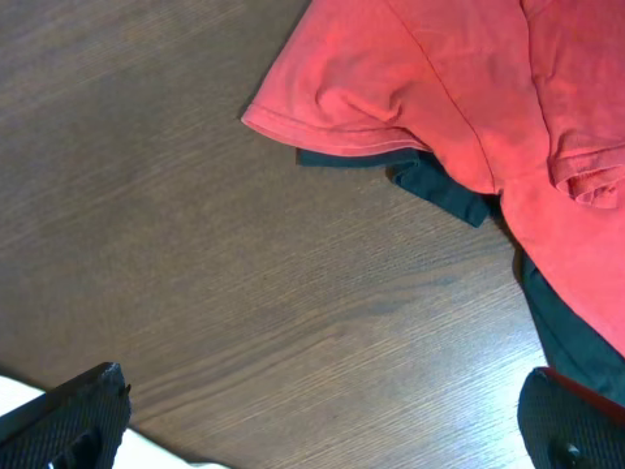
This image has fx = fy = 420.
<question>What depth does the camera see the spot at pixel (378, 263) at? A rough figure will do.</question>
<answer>approx. 33 centimeters</answer>
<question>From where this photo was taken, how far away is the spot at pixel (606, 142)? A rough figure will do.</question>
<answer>approx. 32 centimeters</answer>
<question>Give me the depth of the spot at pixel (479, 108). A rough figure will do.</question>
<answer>approx. 32 centimeters</answer>
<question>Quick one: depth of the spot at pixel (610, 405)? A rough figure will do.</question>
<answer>approx. 7 centimeters</answer>
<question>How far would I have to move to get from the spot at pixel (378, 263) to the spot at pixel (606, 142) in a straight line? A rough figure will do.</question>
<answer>approx. 20 centimeters</answer>
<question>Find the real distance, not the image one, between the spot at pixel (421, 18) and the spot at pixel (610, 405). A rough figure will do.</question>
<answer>approx. 34 centimeters</answer>
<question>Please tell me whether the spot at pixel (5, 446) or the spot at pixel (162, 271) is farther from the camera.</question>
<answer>the spot at pixel (162, 271)</answer>
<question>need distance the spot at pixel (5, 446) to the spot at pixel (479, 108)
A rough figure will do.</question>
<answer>approx. 34 centimeters</answer>
